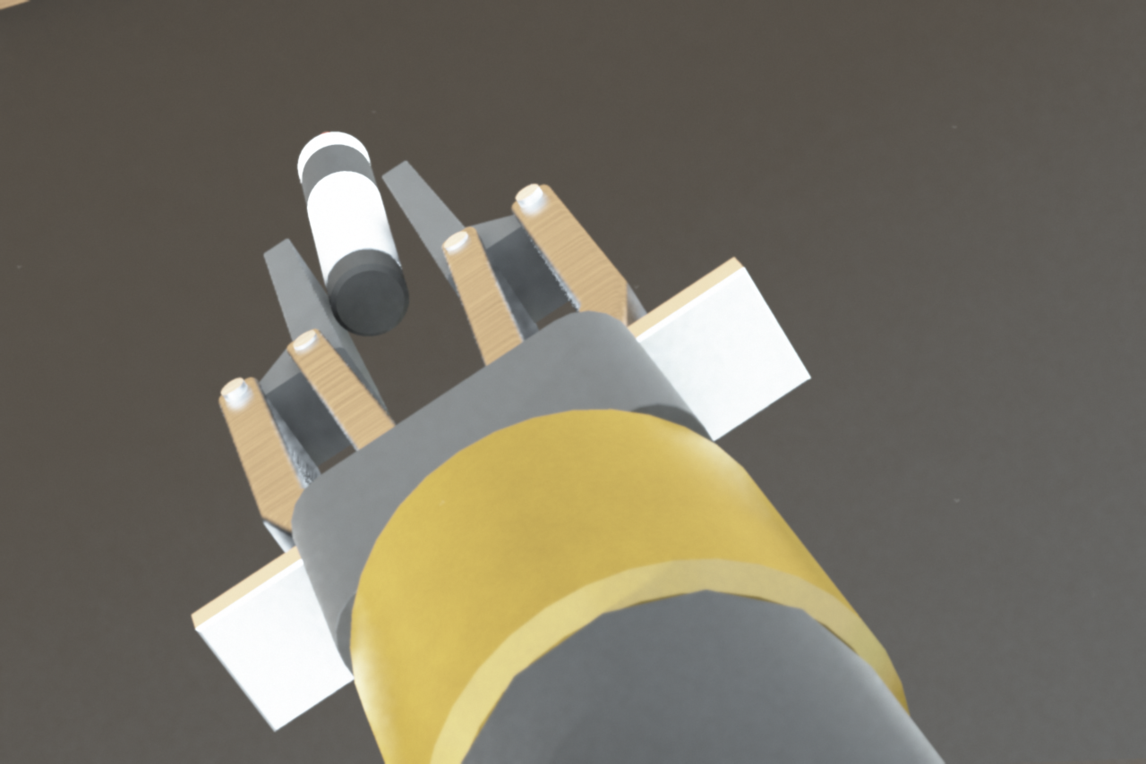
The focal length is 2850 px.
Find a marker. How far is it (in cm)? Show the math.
Pixel: (353, 236)
Edges: (316, 244), (386, 223)
Span in the image = sqrt((386 - 316)^2 + (244 - 223)^2) = 73 px
Actual span ≈ 1.4 cm
Depth = focal length * actual span / span in the image = 2850 * 1.4 / 73 = 54.7 cm
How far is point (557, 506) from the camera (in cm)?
36.3
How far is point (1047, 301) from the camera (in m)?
2.218
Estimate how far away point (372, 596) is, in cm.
38.3
